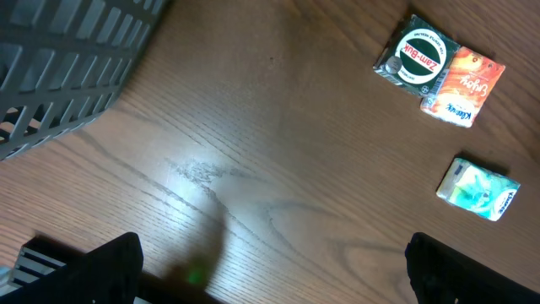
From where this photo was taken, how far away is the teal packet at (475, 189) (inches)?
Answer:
The distance between the lens and the teal packet at (475, 189) is 12.5 in.
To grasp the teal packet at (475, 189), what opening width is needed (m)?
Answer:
To fit around the teal packet at (475, 189), the fingers should spread 0.051 m.
